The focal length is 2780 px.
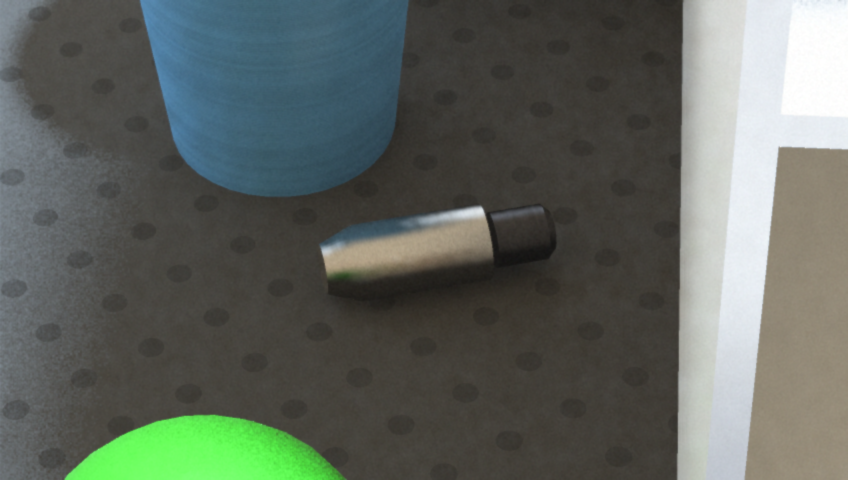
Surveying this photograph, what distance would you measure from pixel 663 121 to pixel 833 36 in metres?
0.24

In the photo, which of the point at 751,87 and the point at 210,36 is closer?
the point at 751,87

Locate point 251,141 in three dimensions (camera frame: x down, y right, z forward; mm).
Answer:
(-20, -35, 568)

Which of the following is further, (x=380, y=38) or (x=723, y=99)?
(x=380, y=38)

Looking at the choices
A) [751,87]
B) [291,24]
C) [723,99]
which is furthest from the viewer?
[291,24]

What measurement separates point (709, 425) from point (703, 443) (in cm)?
1.8

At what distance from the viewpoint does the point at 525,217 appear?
1.824ft

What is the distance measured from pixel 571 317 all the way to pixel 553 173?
0.04 m

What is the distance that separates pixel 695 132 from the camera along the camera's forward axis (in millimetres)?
505

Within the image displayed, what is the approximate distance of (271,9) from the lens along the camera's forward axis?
1.767ft

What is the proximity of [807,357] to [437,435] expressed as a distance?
7.3 cm

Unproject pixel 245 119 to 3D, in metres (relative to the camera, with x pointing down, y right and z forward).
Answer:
(-0.024, -0.036, 0.563)

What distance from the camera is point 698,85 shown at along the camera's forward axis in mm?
500

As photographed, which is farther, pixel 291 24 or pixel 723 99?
pixel 291 24

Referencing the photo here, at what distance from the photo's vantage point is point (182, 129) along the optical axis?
1.901 feet

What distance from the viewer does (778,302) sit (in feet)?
1.80

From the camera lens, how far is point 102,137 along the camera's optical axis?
1.952 ft

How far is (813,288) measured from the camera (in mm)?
552

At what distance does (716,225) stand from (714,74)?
0.127 feet

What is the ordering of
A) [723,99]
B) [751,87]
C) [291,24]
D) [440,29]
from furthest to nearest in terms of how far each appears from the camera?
[440,29]
[291,24]
[723,99]
[751,87]

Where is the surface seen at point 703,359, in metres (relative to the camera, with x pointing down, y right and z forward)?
(0.018, 0.043, 0.424)

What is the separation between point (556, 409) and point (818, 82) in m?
0.19

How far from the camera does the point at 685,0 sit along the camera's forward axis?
0.61m
